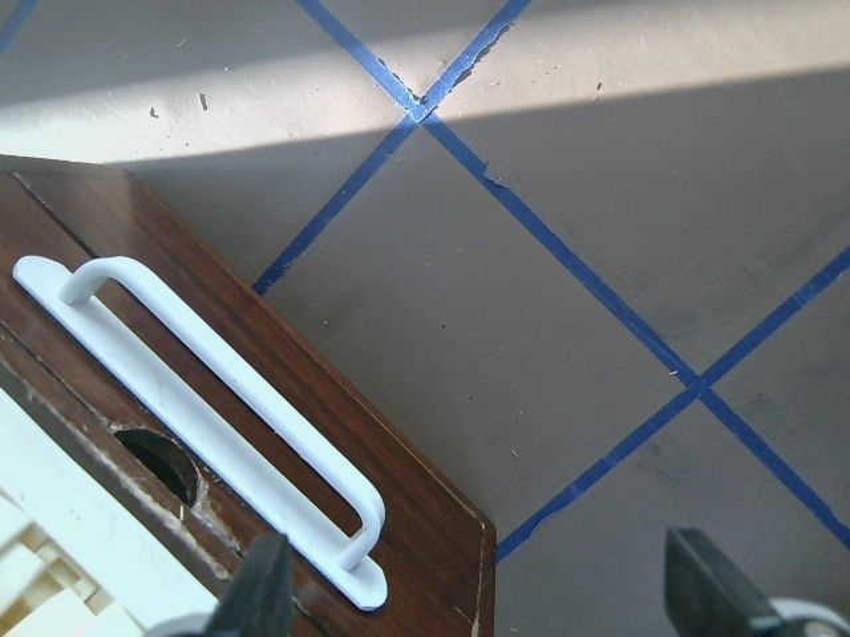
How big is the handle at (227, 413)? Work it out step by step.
Real size ≈ 16.6 cm
Endpoints: (77, 269), (369, 550)
Size in pixels = √((369 − 77)² + (550 − 269)²) = 405 px
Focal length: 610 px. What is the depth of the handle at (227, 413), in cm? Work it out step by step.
Depth = focal length × real size / size in pixels = 610 × 16.6 / 405 = 25.0 cm
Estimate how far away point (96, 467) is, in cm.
21.1
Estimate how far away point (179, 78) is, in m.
0.39
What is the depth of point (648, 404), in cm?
38.9
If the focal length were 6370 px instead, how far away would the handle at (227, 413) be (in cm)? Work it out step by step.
Depth = focal length × real size / size in pixels = 6370 × 16.6 / 405 = 261.1 cm
